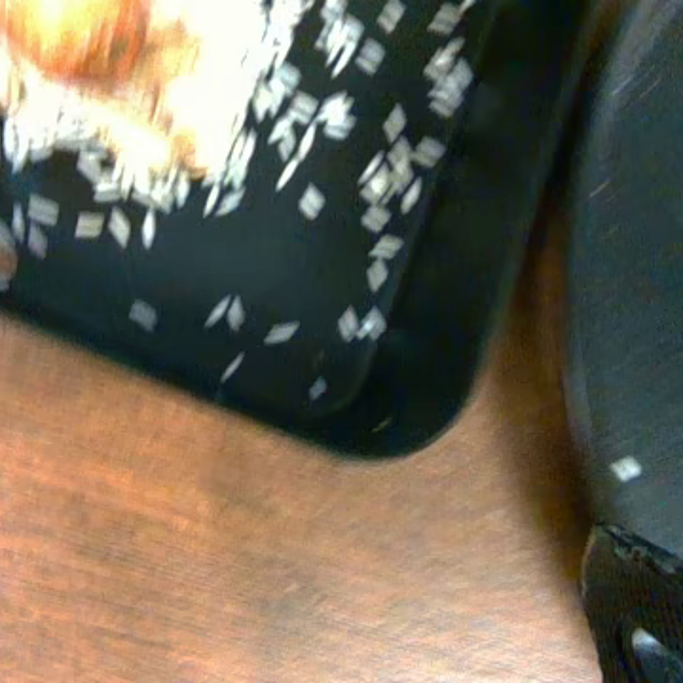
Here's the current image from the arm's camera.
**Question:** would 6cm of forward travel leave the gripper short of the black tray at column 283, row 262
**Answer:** yep

